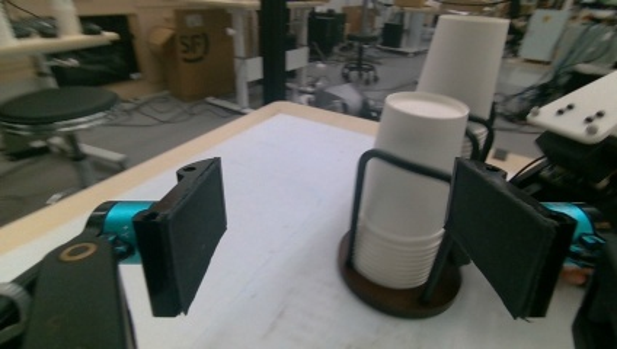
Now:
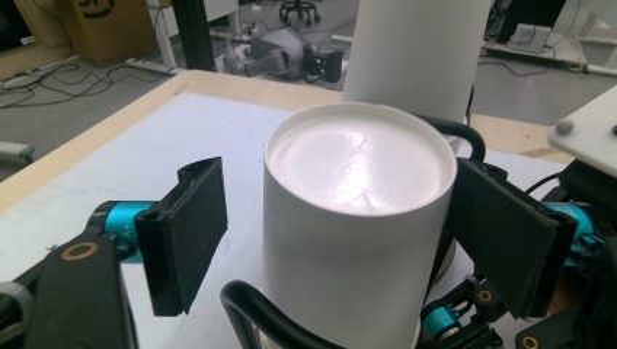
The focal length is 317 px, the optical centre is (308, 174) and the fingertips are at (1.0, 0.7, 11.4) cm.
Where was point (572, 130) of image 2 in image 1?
[539, 113]
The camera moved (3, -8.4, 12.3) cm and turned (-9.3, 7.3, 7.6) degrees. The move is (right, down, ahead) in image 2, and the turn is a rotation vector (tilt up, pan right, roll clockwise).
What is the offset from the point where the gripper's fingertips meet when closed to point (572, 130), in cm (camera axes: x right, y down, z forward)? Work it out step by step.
Same point in image 1: (539, 113)
Lens distortion: small
Without the rotation = (539, 113) rotated by (9.3, -7.3, -7.6) degrees = (479, 37)
Shift in x = 479 - 572 = -93 px
Pixels from centre = 479 - 308 = 171 px
Depth = (focal length × move right - pixels from centre × move ahead) / shift = (317 × 3 - 171 × 12.3) / (-93) = (951 - 2103.3) / (-93) = -1152.3 / (-93) = 12.4 cm
Right of the camera ≈ 10.5 cm
Down from the camera ≈ -1.8 cm
Offset = (right, down, depth) - fingertips = (10.5, -1.8, 12.4) - (1.0, 0.7, 11.4) = (9.5, -2.5, 1.0) cm
Between the fingers? no
